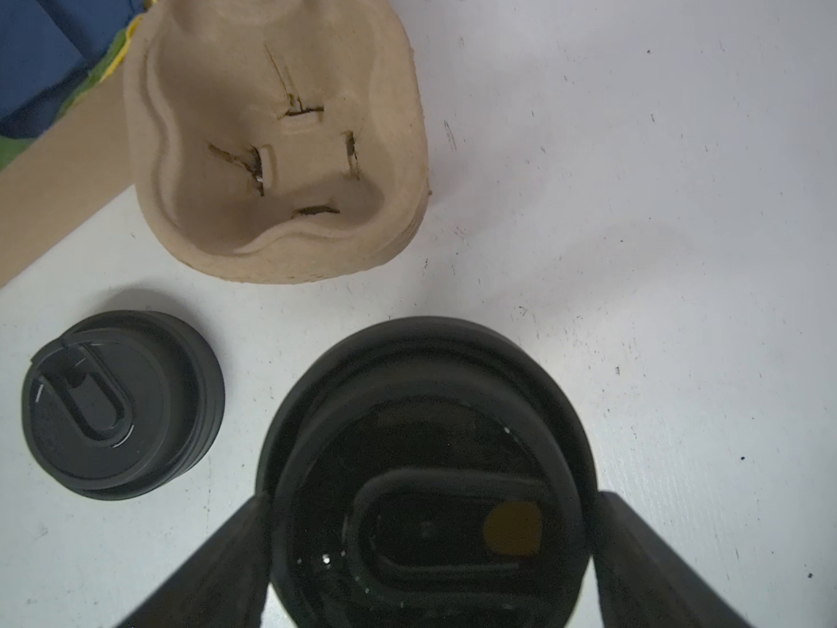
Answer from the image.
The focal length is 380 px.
What's the distance between the gripper's fingertips and the black lid at column 123, row 389? 0.162 m
